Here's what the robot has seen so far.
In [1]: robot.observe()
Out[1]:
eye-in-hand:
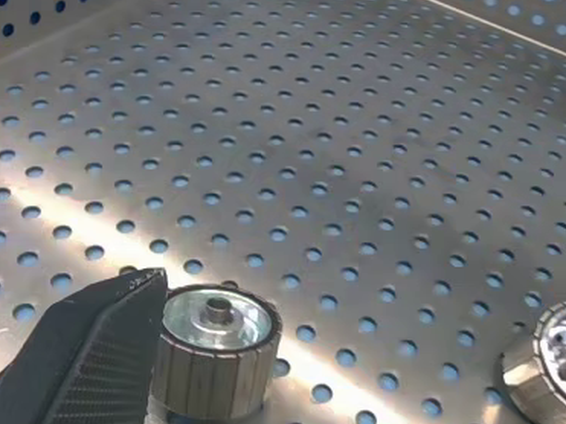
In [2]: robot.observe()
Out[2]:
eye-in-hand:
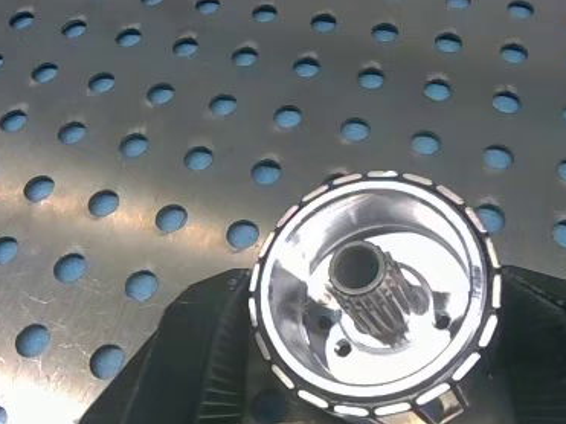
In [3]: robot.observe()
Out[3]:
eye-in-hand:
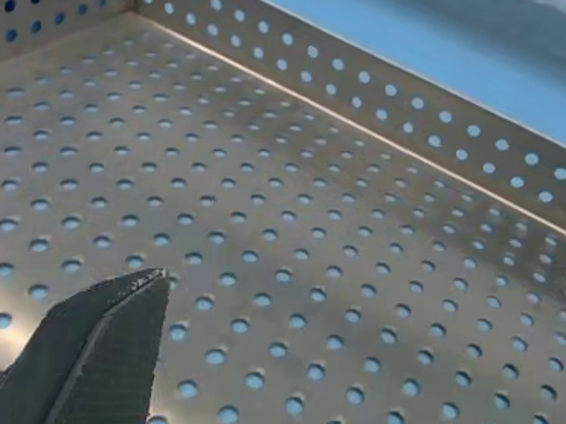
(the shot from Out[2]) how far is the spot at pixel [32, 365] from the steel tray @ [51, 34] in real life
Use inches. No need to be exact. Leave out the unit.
3
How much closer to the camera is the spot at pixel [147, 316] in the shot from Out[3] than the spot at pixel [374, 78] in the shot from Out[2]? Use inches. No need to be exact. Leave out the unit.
2
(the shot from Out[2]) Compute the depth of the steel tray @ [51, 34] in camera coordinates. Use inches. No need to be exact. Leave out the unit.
6
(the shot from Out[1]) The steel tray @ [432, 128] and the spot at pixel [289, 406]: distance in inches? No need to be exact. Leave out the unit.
6
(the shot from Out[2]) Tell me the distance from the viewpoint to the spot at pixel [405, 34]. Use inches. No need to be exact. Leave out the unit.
6
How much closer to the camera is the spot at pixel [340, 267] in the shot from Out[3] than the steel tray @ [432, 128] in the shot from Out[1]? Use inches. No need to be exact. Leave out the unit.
2
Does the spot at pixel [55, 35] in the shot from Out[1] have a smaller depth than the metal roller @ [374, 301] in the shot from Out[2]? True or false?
false
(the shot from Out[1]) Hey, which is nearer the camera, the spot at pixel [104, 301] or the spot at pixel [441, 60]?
spot at pixel [104, 301]
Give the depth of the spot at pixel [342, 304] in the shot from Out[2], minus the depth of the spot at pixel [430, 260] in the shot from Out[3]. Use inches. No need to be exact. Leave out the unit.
-7
